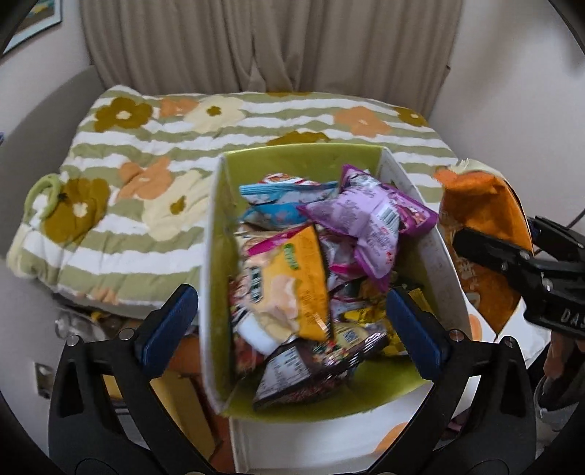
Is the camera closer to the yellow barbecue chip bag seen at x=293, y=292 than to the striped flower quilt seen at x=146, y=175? Yes.
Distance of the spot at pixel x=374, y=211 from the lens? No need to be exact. 202 mm.
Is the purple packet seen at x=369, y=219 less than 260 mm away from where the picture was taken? Yes.
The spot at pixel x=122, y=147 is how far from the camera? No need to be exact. 639 mm.
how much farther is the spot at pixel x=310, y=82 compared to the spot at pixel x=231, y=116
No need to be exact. 267 mm.
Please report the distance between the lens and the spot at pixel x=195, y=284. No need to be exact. 469 mm.
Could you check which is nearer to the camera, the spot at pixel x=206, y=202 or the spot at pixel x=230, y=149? The spot at pixel x=206, y=202.
